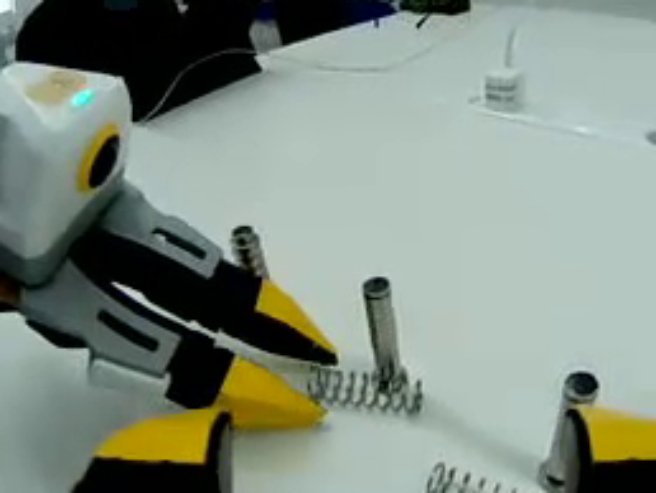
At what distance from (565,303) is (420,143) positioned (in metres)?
0.245

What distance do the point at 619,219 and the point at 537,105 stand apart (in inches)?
9.15

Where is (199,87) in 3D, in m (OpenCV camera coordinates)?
(-0.188, -0.221, 0.726)

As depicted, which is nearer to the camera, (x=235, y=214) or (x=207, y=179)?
(x=235, y=214)

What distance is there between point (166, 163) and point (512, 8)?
0.863 meters

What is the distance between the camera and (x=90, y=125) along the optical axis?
16.8 cm

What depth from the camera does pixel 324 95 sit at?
2.098 feet

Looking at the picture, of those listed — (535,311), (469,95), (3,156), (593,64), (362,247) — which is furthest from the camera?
(593,64)

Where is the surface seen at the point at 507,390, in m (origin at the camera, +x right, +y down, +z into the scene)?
(0.078, 0.067, 0.226)

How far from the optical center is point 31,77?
6.46 inches

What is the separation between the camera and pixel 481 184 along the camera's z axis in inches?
15.34

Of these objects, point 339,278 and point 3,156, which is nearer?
point 3,156

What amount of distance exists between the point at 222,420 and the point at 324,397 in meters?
0.133

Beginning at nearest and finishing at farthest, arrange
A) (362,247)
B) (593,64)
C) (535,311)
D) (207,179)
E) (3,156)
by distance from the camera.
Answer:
(3,156)
(535,311)
(362,247)
(207,179)
(593,64)

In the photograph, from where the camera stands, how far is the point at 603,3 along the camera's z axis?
186.9cm

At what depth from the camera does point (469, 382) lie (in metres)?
0.235

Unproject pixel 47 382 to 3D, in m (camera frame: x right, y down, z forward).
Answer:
(-0.161, 0.082, 0.270)

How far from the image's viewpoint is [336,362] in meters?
0.250

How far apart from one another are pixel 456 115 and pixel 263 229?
0.822 ft

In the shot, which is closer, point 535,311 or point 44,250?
point 44,250

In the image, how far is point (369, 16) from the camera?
9.632 feet

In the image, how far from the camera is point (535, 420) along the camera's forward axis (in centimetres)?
20.8

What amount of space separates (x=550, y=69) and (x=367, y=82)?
239 mm
